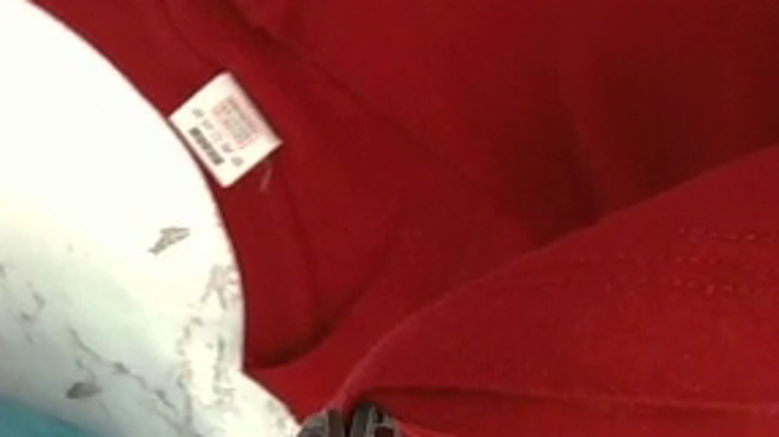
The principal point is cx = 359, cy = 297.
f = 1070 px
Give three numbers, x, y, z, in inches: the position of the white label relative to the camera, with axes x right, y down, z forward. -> (-1.5, -1.9, 11.8)
